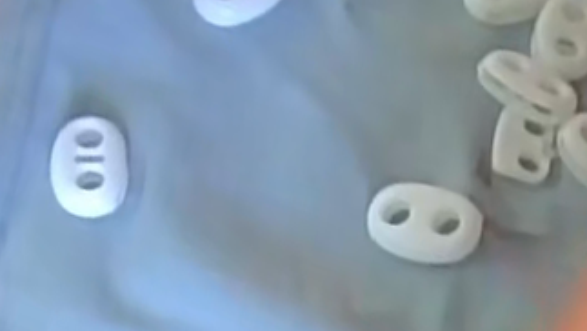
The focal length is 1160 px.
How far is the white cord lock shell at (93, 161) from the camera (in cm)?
23.4
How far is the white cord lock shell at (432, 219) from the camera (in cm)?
22.7
